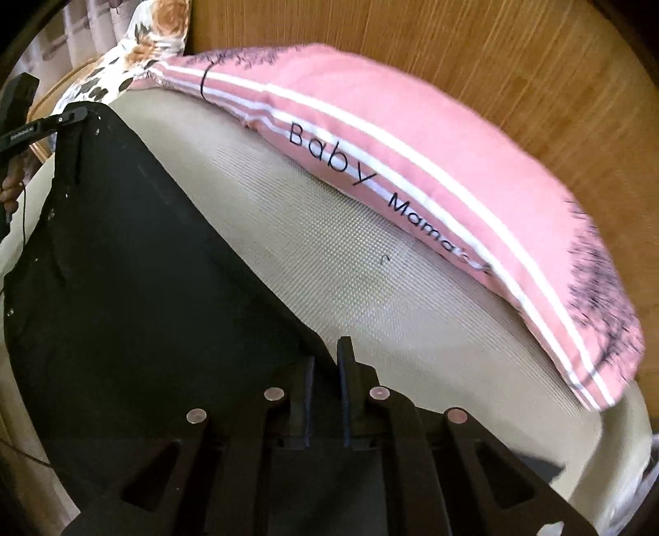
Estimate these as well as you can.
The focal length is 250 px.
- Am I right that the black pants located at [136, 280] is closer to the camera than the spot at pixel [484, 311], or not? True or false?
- true
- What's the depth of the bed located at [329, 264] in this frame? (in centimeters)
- 21.3 cm
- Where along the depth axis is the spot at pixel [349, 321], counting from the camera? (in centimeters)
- 19.8 cm
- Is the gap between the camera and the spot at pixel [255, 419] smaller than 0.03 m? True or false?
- false
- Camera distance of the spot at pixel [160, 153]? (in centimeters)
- 25.3 cm
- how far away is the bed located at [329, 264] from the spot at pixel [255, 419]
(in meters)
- 0.158 m
